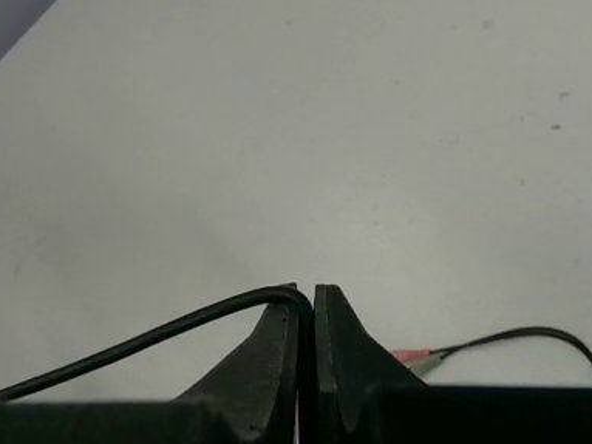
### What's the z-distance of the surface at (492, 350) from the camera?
0.383 m

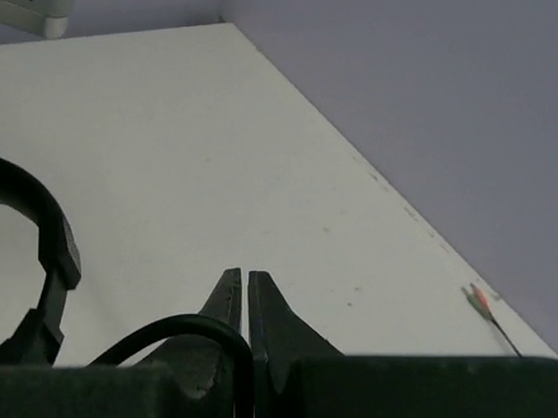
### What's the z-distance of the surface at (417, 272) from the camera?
0.647 m

